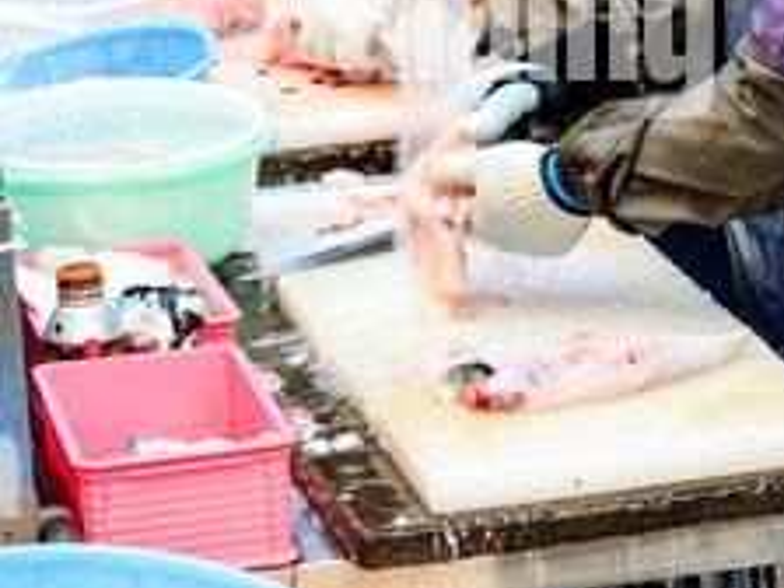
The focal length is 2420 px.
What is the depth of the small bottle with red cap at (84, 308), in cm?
287.5
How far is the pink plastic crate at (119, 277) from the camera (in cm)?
302.1
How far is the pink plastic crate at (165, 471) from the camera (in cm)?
266.4
